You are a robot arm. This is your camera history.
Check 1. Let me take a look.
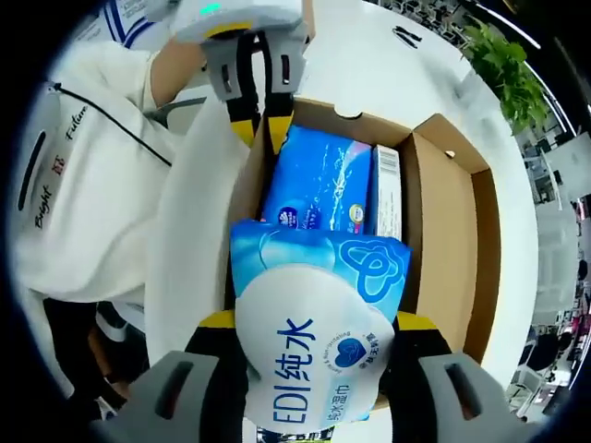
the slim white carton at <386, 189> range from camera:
7.1 inches
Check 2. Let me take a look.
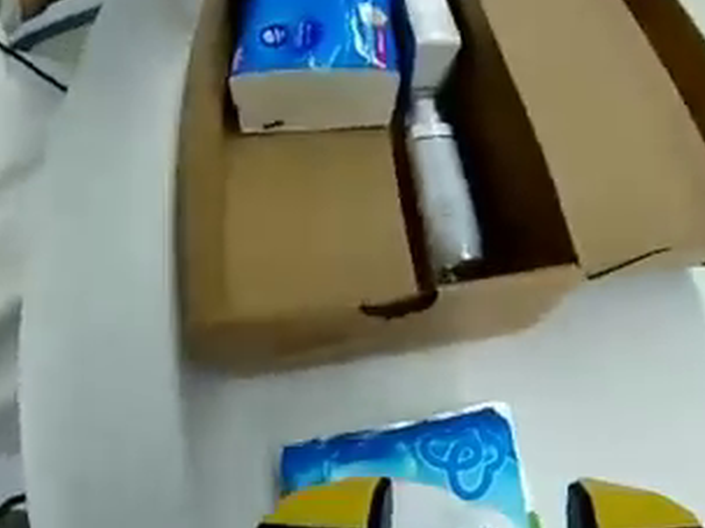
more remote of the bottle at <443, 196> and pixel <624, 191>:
The bottle at <443, 196>
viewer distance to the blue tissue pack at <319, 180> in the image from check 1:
6.9 inches
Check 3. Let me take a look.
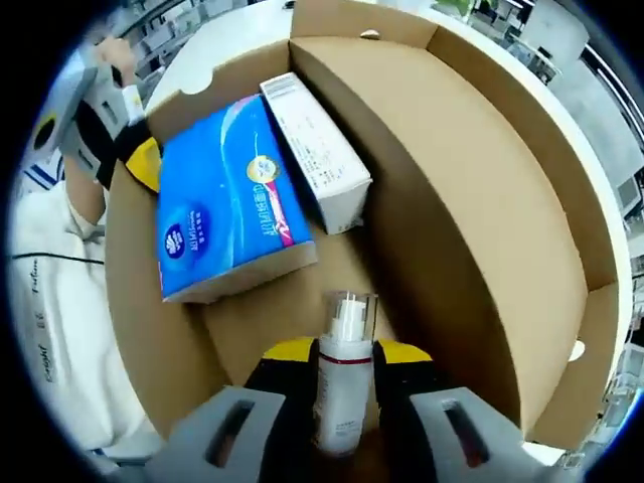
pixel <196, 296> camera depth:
4.3 inches
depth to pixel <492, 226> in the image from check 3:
2.6 inches
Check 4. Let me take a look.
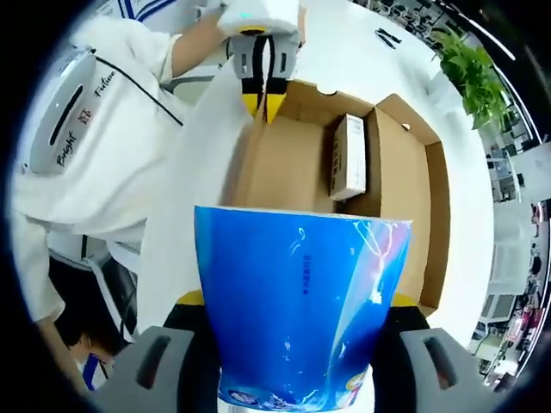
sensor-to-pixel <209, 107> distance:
10.4 inches
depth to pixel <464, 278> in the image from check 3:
2.6 inches
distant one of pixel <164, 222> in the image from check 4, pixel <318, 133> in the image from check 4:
Pixel <318, 133> in the image from check 4
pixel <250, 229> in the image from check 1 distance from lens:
3.4 inches
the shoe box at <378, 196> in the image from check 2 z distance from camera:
11.4 inches
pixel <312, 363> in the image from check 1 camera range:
2.5 inches
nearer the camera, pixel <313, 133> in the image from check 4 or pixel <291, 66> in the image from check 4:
Pixel <291, 66> in the image from check 4
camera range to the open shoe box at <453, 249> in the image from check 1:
6.6 inches
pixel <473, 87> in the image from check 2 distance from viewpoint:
10.2 inches
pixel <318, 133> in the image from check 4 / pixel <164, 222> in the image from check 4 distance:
11.3 inches
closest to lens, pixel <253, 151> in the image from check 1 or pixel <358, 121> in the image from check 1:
Pixel <253, 151> in the image from check 1
